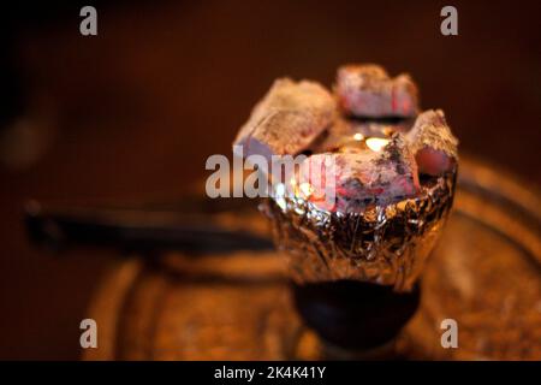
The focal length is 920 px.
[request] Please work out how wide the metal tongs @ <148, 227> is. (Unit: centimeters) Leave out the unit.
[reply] 2.3
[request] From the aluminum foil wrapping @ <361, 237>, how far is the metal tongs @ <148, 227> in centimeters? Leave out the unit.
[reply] 15.4
